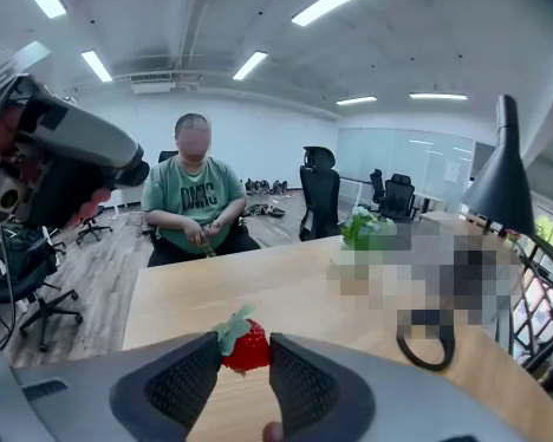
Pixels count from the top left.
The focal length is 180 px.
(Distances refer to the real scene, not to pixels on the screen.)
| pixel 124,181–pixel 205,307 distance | 0.32 m. |
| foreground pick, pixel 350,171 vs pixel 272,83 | Pixel 272,83. |
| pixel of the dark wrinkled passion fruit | Not in view. |
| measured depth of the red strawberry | 0.10 m. |
